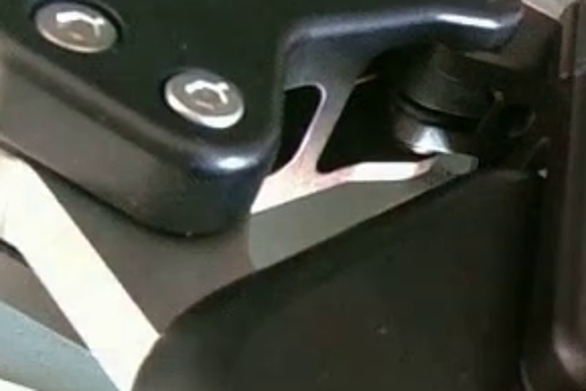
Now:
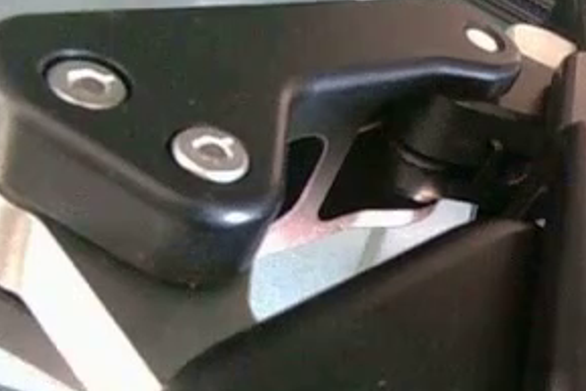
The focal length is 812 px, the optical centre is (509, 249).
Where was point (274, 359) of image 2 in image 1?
on the gripper
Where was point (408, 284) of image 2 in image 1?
on the gripper
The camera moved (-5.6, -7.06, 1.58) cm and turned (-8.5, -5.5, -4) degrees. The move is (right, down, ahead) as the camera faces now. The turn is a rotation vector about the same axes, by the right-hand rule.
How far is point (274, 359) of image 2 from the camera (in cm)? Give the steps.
Match in image 1: it moves with the camera, so can't triangulate
Depth ≈ 5.8 cm
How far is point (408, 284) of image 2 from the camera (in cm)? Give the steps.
Match in image 1: it moves with the camera, so can't triangulate
Depth ≈ 7.0 cm
